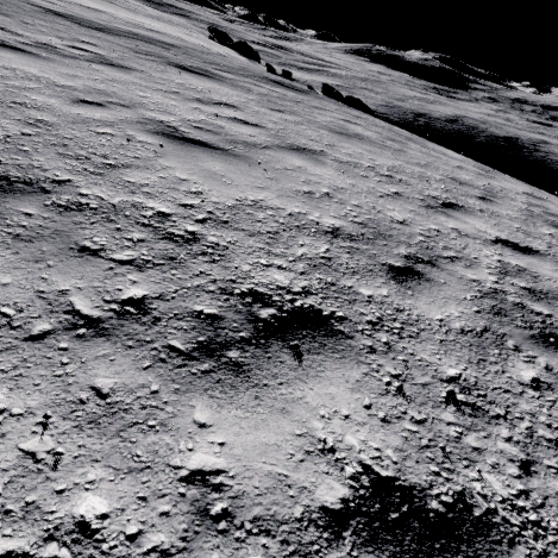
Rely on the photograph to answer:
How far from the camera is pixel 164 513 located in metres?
1.10

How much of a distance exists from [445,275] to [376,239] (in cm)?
64

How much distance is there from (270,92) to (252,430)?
9.86m

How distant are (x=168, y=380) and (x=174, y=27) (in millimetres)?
25233

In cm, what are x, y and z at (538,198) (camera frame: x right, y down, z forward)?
(491, -153, 783)

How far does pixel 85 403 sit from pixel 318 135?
6.44m

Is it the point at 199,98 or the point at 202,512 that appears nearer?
the point at 202,512

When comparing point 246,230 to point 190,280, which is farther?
point 246,230

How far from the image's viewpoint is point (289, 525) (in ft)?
3.94

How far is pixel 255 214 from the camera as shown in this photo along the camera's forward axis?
3.18m

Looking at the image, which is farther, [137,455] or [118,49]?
[118,49]

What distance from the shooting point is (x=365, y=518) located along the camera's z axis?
131 cm

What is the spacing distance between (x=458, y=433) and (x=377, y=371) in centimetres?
44

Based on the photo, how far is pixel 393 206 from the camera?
4.54 metres

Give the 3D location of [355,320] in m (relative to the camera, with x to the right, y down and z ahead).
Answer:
(0.44, 0.25, 2.31)

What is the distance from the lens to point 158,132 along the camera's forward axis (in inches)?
169

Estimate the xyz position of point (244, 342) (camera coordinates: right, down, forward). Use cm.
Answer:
(-18, 31, 185)

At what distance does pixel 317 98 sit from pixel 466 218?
882cm

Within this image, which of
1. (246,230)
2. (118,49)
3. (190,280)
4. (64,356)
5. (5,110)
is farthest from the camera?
(118,49)

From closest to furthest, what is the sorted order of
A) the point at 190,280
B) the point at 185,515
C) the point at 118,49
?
1. the point at 185,515
2. the point at 190,280
3. the point at 118,49

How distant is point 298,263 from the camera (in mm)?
2692

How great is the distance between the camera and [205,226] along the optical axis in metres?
2.74

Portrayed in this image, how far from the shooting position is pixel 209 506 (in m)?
1.17
